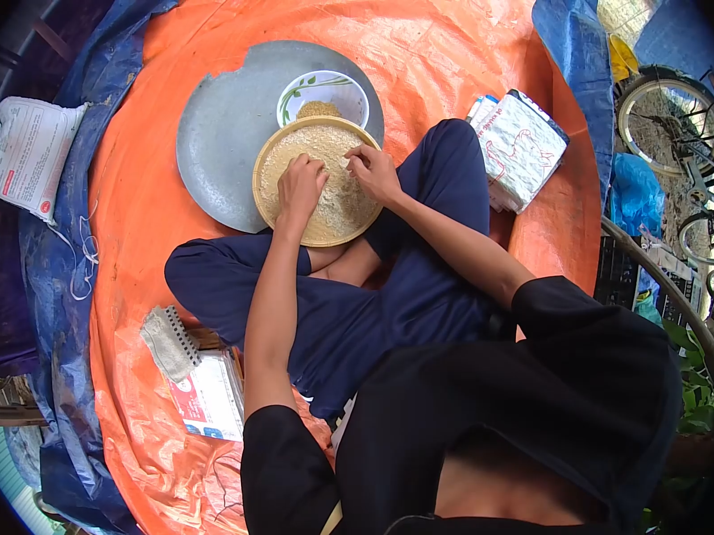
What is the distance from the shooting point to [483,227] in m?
0.46

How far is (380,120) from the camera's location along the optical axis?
1.846ft

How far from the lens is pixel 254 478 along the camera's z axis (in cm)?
18.6

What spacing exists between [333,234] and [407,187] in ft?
0.57

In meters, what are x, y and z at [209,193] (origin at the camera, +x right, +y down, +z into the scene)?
(-0.341, -0.168, 0.553)

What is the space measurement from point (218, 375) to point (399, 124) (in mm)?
739

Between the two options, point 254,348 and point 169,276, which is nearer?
point 254,348

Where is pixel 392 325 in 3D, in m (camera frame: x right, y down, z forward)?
(0.051, 0.083, 0.381)

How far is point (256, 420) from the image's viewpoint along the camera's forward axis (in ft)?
0.85

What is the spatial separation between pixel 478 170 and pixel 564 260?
0.33m

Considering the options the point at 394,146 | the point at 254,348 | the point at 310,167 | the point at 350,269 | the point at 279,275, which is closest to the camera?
the point at 254,348

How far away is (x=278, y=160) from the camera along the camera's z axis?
51.6cm

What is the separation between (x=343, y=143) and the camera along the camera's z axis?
0.53m

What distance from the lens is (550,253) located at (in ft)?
1.79

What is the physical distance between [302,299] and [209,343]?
332 mm

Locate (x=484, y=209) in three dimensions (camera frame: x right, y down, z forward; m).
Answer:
(0.239, -0.107, 0.469)

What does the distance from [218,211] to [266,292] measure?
0.947 feet

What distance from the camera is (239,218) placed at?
57.4 centimetres

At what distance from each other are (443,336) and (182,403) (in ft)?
2.17

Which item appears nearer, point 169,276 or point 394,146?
point 169,276

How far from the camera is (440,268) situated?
17.27 inches

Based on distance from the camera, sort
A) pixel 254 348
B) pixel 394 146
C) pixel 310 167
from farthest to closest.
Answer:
1. pixel 394 146
2. pixel 310 167
3. pixel 254 348
